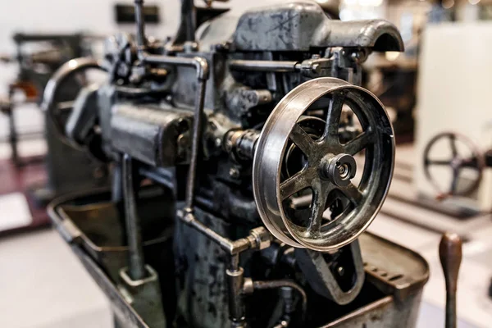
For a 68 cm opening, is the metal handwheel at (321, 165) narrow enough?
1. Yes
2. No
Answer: 1. Yes
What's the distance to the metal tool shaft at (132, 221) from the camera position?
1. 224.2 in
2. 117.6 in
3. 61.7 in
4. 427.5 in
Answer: 3. 61.7 in
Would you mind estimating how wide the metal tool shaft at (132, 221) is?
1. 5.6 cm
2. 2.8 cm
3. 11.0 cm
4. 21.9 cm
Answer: 2. 2.8 cm
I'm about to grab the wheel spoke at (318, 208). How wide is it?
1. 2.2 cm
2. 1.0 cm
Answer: 1. 2.2 cm
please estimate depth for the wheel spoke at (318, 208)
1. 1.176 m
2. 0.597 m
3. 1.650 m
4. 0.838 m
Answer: 1. 1.176 m
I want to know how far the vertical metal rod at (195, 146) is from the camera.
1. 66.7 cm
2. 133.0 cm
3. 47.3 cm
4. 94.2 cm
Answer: 2. 133.0 cm
